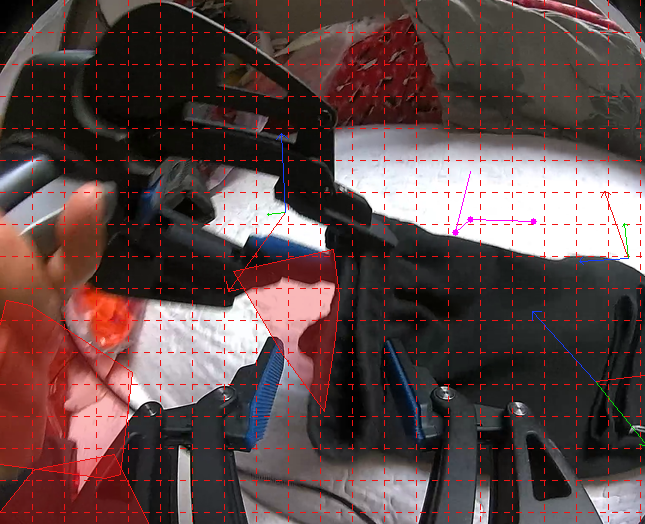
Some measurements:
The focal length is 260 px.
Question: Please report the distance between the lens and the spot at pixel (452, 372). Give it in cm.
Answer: Approximately 12.2 cm.

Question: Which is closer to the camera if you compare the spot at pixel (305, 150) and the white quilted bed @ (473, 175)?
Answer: The spot at pixel (305, 150).

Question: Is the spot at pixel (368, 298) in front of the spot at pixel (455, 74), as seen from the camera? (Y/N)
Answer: Y.

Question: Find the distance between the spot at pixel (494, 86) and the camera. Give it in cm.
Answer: Approximately 27.6 cm.

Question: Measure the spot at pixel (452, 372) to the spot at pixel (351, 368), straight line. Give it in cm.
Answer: Approximately 6.3 cm.

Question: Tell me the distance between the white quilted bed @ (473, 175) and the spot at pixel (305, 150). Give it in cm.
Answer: Approximately 24.7 cm.

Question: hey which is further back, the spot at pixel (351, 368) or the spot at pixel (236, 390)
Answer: The spot at pixel (351, 368).

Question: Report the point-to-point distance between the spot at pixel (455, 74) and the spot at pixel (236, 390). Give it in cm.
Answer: Approximately 47.9 cm.

